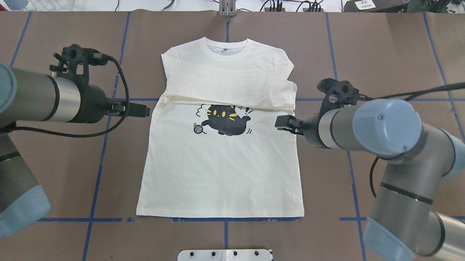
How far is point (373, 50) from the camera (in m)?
0.979
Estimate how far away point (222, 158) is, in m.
0.820
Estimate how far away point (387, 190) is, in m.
0.408
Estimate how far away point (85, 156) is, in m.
0.822
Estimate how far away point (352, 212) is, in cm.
76.7
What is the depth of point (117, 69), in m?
0.936
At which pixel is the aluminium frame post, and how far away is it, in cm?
(227, 8), 99.2 cm
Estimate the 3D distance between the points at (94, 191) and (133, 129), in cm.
22.4
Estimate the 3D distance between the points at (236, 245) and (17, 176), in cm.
55.0
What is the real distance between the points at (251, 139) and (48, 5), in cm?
113.6
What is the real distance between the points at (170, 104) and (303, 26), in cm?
61.3
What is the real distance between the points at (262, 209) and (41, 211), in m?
0.545
